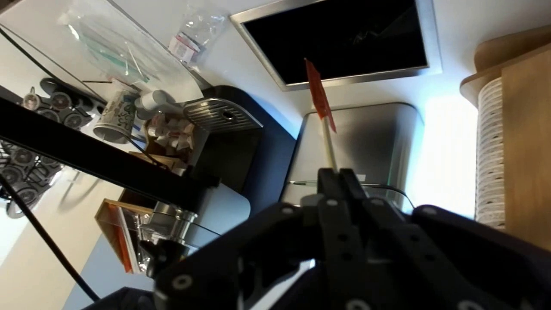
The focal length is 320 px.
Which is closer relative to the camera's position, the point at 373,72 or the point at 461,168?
the point at 373,72

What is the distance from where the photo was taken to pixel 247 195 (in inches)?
26.00

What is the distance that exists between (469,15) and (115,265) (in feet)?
4.033

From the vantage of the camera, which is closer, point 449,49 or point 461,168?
point 449,49

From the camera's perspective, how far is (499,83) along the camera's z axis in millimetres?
397

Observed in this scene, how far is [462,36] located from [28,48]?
0.921m

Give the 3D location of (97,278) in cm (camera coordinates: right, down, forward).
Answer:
(-64.6, 43.7, 113.1)

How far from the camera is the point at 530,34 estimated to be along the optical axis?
376 millimetres

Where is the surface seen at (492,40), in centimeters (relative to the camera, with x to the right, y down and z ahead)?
(27.2, -14.6, 40.0)

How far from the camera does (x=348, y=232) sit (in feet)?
0.327

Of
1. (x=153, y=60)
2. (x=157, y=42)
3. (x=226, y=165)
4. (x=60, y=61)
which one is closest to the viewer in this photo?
(x=157, y=42)

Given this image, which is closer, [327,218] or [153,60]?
[327,218]

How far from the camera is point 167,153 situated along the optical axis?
910mm

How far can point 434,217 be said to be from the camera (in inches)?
4.57

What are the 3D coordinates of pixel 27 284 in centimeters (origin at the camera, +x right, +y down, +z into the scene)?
(-98.3, 50.4, 124.5)

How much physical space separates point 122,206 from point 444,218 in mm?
780

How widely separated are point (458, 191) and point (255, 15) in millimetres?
649

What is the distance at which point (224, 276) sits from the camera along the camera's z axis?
0.287 ft

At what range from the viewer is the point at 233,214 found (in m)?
0.625

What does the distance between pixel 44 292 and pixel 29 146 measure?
1290 millimetres

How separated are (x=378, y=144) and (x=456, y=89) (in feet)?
0.467

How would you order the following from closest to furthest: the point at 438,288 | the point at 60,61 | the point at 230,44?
1. the point at 438,288
2. the point at 230,44
3. the point at 60,61

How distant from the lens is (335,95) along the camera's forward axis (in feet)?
1.932
